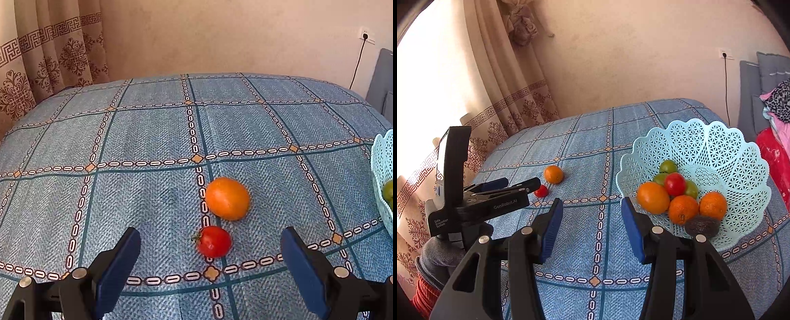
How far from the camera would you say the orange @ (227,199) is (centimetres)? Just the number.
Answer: 17.2
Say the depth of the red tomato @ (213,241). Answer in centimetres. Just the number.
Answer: 15.1
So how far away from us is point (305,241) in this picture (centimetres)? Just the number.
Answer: 16.5
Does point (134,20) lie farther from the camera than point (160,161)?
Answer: yep
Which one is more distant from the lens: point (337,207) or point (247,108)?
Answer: point (247,108)
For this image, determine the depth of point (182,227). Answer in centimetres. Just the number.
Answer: 18.1
